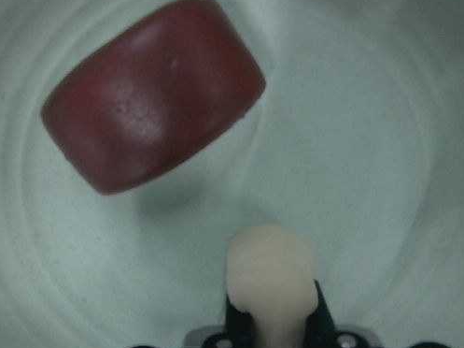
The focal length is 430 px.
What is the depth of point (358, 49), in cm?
14.3
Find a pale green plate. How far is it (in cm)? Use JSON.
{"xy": [404, 143], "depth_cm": 15.3}
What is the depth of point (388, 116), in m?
0.150
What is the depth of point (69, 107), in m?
0.110
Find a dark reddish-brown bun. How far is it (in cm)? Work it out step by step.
Position in the image: (151, 106)
Edge pixels: (66, 158), (239, 36)
Size in pixels = √((239 - 66)² + (158 - 36)²) = 212 px
Real size ≈ 5.8 cm
Depth = focal length × real size / size in pixels = 430 × 5.8 / 212 = 11.8 cm
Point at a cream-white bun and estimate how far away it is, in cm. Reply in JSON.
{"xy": [268, 268], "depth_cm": 14.0}
